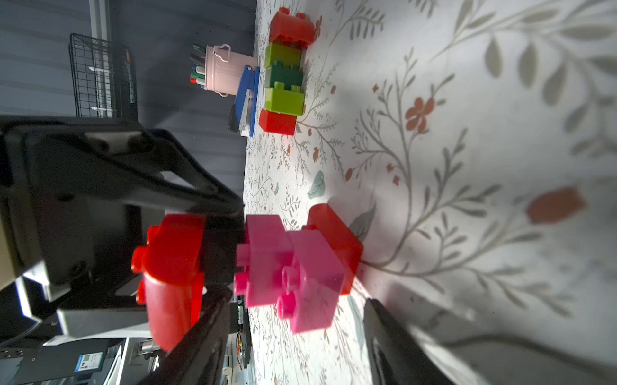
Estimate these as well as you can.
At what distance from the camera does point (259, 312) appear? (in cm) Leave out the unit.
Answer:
37.0
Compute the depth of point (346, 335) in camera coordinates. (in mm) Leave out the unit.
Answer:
122
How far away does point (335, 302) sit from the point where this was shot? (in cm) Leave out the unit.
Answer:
10.0
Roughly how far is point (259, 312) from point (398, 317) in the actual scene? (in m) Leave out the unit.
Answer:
0.336
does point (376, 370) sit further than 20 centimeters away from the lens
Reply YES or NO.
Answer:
NO
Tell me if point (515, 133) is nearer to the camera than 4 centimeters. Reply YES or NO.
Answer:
NO
